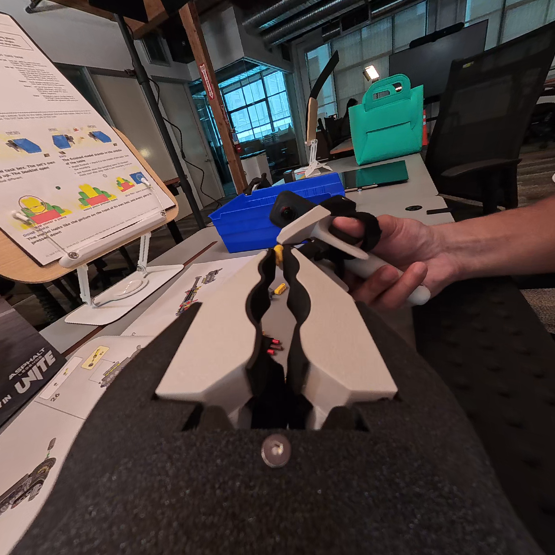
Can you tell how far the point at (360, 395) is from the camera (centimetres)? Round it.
6 centimetres
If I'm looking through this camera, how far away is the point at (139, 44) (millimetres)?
4265 millimetres
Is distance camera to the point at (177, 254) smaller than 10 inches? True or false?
false
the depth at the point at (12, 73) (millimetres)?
434 millimetres
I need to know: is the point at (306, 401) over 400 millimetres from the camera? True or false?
false
